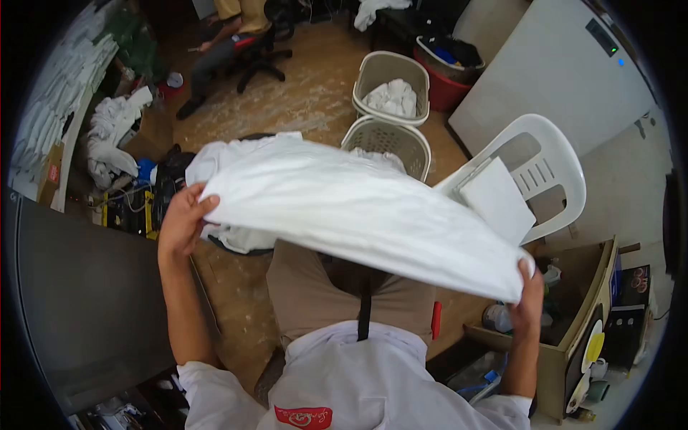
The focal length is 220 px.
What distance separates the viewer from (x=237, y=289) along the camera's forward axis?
38.50 inches

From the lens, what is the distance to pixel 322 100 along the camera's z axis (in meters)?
1.211

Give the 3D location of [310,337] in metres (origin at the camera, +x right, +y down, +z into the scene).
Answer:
(-0.078, 0.262, 0.454)

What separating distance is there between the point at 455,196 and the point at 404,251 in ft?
1.443

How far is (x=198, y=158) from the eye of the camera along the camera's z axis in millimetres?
614

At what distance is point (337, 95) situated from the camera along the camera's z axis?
48.16 inches

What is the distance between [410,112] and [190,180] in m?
0.945

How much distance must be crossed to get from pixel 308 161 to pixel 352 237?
0.629 ft

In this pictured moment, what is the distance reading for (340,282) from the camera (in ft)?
2.993

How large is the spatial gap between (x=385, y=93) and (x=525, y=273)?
97.3cm

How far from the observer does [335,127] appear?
1.162 m

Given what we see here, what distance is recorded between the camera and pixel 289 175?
1.098 ft

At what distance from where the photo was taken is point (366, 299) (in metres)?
0.520

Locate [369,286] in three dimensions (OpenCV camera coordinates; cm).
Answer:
(11.2, 28.3, 95.8)

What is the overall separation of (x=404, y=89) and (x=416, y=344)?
1.071 metres

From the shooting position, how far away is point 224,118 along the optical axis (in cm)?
113.2

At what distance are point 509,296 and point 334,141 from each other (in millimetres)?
1091

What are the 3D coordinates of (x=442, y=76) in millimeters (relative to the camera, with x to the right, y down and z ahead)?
(546, -819, 939)
